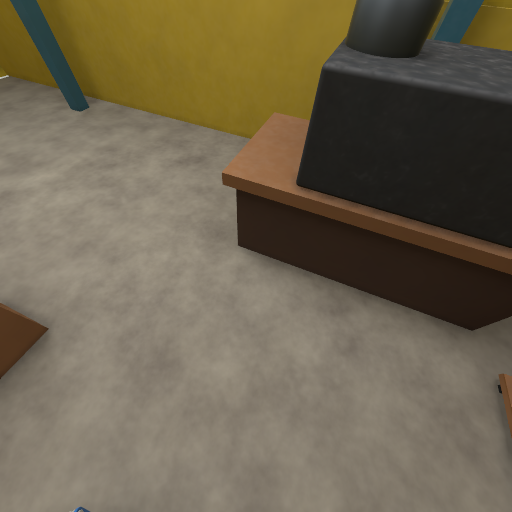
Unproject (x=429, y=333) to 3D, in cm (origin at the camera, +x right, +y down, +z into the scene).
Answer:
(99.1, 44.2, 127.5)

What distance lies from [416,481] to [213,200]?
1943 mm

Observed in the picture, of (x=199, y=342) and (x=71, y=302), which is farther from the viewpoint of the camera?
(x=71, y=302)

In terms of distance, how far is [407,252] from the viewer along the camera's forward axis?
3.485ft

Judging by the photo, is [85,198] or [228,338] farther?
[85,198]

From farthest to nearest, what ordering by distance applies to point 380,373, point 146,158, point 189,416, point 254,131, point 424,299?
point 254,131 > point 146,158 > point 424,299 > point 380,373 > point 189,416

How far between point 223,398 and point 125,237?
1226 mm

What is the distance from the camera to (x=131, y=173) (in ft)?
6.548

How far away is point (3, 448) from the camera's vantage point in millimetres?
912

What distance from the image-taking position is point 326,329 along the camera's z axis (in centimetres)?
126.0

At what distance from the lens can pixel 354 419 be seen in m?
1.024

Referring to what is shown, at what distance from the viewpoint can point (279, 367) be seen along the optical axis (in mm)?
1135

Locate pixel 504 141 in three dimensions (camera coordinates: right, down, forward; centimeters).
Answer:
(71.7, -33.0, 64.4)

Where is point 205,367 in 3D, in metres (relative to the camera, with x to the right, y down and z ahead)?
(-0.253, 0.559, 1.119)

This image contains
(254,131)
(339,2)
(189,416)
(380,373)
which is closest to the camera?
(189,416)

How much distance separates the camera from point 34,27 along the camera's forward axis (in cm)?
205.5

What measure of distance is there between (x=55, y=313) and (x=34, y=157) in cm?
175.2

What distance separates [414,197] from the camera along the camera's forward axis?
2.820 ft

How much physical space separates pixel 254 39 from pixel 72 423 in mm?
2719

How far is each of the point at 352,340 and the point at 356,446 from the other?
45.6 centimetres

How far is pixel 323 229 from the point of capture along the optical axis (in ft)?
3.801

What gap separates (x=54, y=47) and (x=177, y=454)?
359.2 cm

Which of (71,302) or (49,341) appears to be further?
(71,302)
